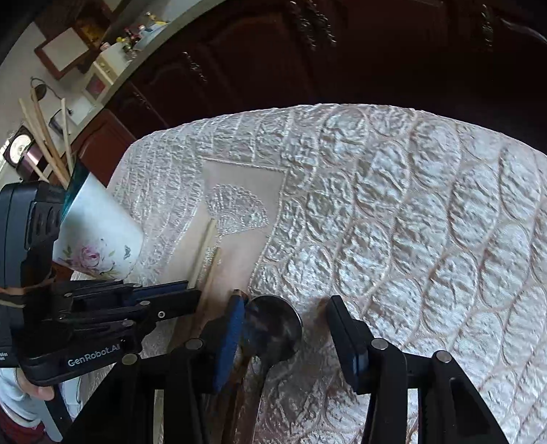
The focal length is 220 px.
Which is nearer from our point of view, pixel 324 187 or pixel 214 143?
pixel 324 187

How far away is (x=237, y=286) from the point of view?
15.1 cm

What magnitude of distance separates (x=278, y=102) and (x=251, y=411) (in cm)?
74.5

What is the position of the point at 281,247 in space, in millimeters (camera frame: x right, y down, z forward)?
(5, 17, 146)

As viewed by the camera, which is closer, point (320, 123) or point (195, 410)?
point (195, 410)

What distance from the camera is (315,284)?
127mm

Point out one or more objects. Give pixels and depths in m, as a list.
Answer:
- floral cup (97, 238): 0.186 m
- metal spoon (275, 325): 0.116 m
- pale quilted cloth (405, 213): 0.104 m

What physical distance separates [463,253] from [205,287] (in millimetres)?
173

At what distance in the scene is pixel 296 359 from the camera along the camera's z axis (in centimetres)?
10.9

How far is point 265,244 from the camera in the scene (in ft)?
0.51

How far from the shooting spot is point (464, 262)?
0.08 m

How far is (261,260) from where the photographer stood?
15.1 centimetres

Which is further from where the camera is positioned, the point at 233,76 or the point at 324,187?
the point at 233,76

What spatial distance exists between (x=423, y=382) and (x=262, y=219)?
14.1 cm

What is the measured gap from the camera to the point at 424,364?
5.8 cm

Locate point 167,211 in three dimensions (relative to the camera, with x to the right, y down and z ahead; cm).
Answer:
(-12.4, -1.4, 24.1)

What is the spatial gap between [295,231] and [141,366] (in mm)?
116

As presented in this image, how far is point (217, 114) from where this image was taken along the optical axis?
78.4 cm
